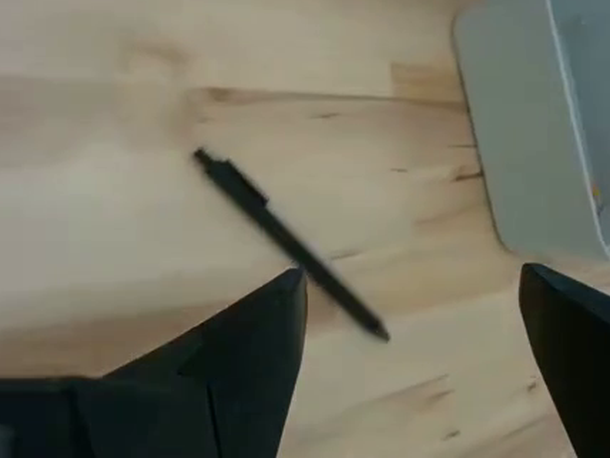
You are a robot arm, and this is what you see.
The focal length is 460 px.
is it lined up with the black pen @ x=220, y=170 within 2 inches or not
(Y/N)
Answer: N
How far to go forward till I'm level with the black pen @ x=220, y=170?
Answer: 0.117 metres
